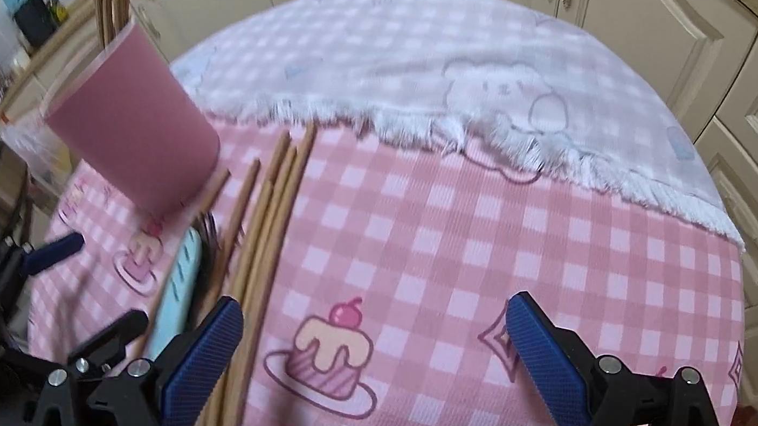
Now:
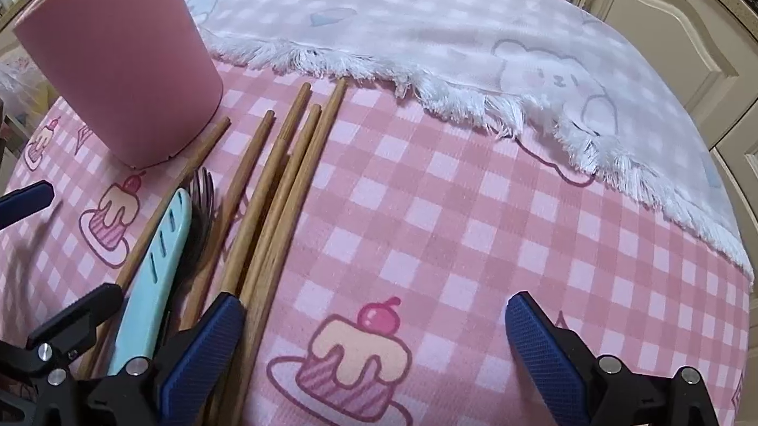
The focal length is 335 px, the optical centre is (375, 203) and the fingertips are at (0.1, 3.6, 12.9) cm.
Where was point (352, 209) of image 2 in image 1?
[323, 230]
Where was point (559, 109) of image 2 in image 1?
[491, 120]
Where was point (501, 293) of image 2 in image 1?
[448, 287]
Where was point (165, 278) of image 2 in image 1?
[183, 300]
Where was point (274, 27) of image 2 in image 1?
[256, 83]
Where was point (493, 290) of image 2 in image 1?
[441, 285]
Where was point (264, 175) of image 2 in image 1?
[257, 212]
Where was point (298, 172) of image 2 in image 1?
[280, 204]
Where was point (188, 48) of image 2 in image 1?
[185, 116]
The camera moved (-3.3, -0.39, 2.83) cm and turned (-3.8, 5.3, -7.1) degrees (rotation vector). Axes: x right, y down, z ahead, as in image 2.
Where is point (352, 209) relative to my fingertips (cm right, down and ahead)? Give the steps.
Same point in image 1: (323, 230)
Lens distortion: small
Without the rotation = (323, 230) rotated by (3.8, -5.3, 7.1) degrees = (289, 199)
Parallax in x = 289 - 352 = -63 px
Pixels from centre = 289 - 375 = -86 px
Depth = (focal length · move right - pixels from centre · move ahead) / parallax = (335 · (-3.3) - (-86) · 2.83) / (-63) = (-1105.5 - (-243.38)) / (-63) = -862.12 / (-63) = 13.7 cm
Right of the camera = (x - centre x) · depth / focal length = (352 - 375) · 13.7 / 335 = -0.9 cm
Down from the camera = (y - centre y) · depth / focal length = (209 - 203) · 13.7 / 335 = 0.2 cm
From the fingertips = (right, down, depth) - fingertips = (-0.9, 0.2, 13.7) - (0.1, 3.6, 12.9) = (-1.0, -3.4, 0.8) cm
Between the fingers? no
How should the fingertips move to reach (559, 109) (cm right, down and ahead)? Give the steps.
Same point in image 1: (491, 120)
Lens distortion: too large to triangulate
Estimated depth ≈ 14.2 cm
Right of the camera ≈ 9.1 cm
Down from the camera ≈ -4.6 cm
From the fingertips = (right, down, depth) - fingertips = (9.1, -4.6, 14.2) - (0.1, 3.6, 12.9) = (9.0, -8.2, 1.3) cm
Between the fingers? no
